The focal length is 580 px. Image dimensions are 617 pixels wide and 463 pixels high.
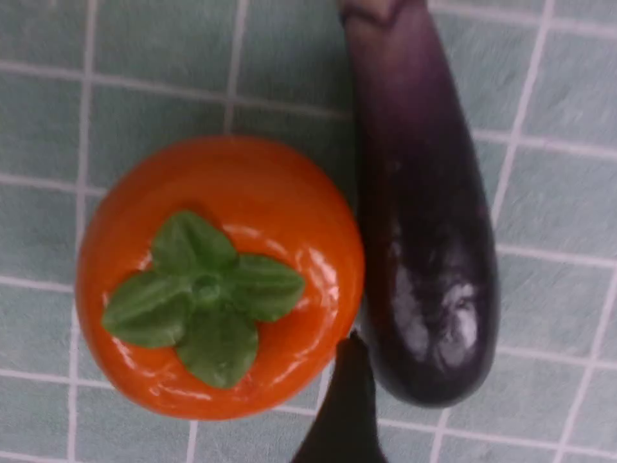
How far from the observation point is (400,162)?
6.40 inches

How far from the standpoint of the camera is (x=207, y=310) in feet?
0.485

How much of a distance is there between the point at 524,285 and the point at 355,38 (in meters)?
0.104

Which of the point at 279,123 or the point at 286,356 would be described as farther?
the point at 279,123

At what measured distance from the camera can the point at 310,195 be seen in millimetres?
152

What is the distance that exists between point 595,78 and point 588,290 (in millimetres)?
72

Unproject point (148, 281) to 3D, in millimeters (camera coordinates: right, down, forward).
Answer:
(-40, 13, 145)

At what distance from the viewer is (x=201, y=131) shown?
194 millimetres

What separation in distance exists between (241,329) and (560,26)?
0.451 feet

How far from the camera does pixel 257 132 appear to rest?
195 mm

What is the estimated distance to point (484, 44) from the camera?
0.622 feet

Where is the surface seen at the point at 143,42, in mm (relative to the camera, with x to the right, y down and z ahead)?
(-53, -61, 188)

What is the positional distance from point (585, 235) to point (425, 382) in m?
0.080

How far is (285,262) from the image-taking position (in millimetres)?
149

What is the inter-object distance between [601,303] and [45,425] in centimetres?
21.1

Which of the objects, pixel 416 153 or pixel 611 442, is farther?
pixel 611 442

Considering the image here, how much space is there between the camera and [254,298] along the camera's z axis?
14.8 centimetres

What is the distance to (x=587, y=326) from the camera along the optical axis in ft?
0.693

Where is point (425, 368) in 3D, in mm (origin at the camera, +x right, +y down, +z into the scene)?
(34, 40, 169)

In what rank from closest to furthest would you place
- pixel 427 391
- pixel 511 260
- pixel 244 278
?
pixel 244 278 → pixel 427 391 → pixel 511 260

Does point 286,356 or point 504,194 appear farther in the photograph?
point 504,194

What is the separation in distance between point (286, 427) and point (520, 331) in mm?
94

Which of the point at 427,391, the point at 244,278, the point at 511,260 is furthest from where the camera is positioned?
the point at 511,260
